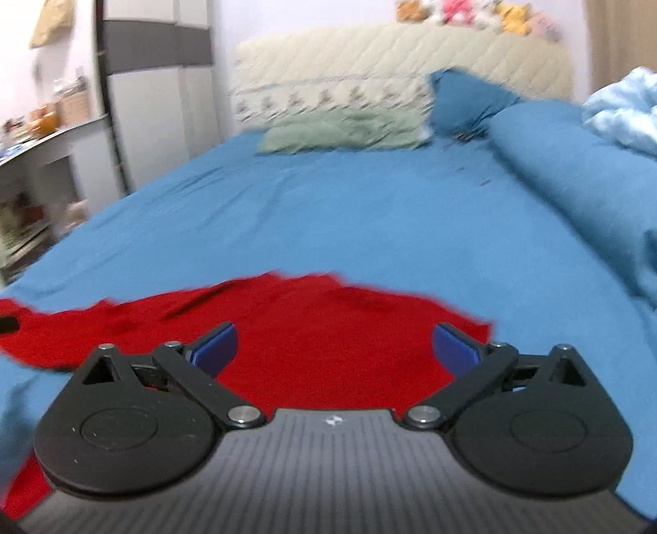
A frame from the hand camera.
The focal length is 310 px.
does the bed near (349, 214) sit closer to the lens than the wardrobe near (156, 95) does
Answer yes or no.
yes
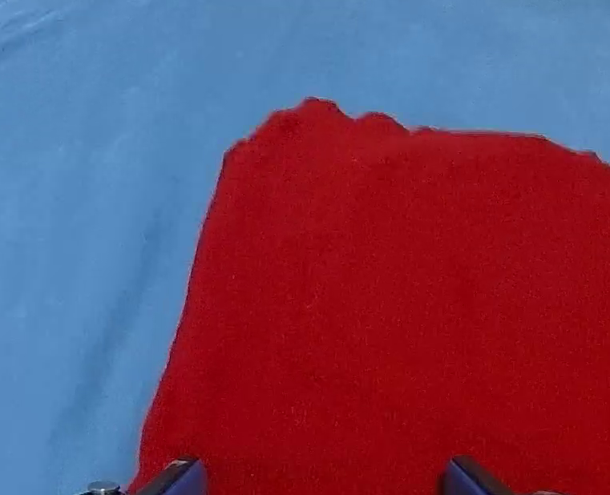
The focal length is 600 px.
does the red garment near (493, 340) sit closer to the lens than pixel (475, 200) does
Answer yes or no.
yes
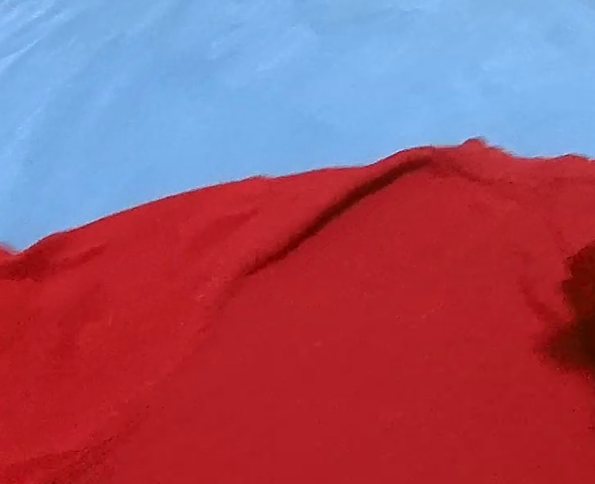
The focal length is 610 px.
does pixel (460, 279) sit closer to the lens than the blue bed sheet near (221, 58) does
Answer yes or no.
yes
